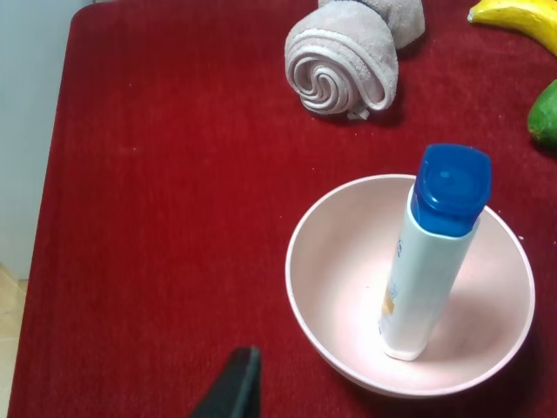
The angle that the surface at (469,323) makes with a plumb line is 50 deg.
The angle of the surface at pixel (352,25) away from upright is 76 deg.
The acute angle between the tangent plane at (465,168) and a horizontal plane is 2 deg.
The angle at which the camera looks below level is 56 deg.
